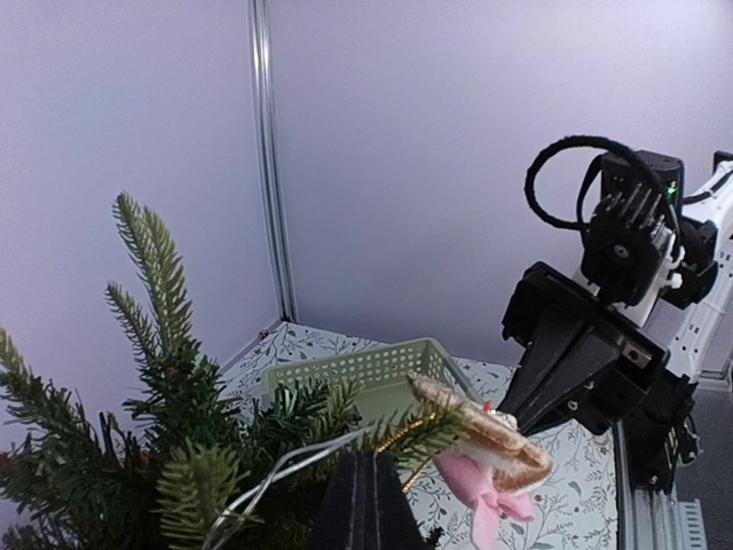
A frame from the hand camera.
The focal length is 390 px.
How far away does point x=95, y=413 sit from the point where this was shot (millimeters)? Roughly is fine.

Approx. 478 mm

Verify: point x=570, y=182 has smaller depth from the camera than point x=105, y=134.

No

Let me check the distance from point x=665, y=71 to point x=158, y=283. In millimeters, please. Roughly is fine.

Approx. 728 mm

